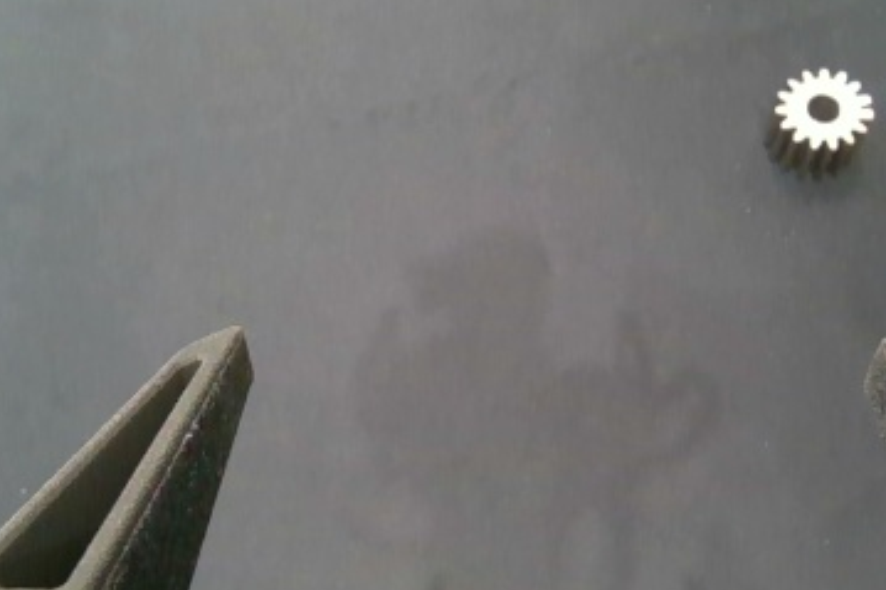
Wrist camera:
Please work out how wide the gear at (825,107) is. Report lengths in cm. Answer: 4.1 cm
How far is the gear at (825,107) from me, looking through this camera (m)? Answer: 0.371 m
